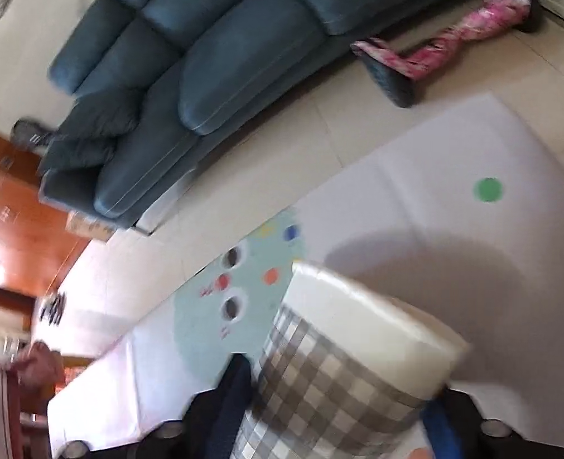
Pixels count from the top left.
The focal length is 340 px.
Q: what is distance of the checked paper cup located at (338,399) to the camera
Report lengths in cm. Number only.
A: 8.8
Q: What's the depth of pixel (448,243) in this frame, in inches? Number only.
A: 5.4
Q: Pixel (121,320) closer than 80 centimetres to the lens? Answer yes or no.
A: no
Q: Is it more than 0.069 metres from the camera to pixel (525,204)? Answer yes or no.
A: yes
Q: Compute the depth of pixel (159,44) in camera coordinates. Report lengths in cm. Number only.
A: 148.6
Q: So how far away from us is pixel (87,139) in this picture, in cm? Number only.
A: 141.1
